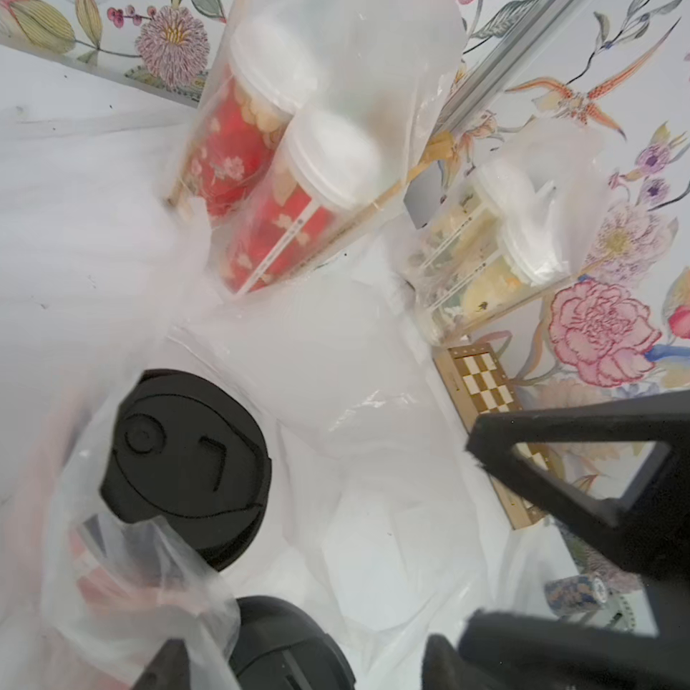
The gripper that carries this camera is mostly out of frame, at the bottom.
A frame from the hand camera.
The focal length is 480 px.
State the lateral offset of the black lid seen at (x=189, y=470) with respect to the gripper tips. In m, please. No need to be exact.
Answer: Left by 0.04m
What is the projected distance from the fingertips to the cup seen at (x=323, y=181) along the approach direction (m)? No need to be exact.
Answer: 0.34m
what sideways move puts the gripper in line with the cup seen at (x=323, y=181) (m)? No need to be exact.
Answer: Right by 0.01m
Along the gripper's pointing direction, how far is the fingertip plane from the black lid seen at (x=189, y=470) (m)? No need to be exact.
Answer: 0.09m
